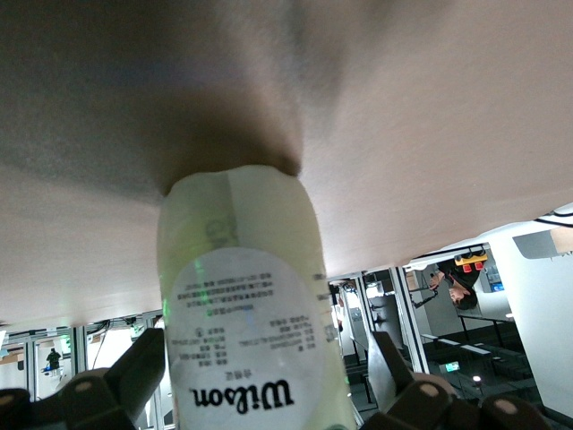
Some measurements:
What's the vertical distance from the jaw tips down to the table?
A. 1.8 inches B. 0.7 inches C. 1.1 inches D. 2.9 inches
D. 2.9 inches
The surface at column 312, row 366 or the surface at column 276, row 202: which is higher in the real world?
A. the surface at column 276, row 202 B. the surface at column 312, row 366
B. the surface at column 312, row 366
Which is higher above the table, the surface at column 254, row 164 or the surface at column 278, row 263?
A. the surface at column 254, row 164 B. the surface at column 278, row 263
B. the surface at column 278, row 263
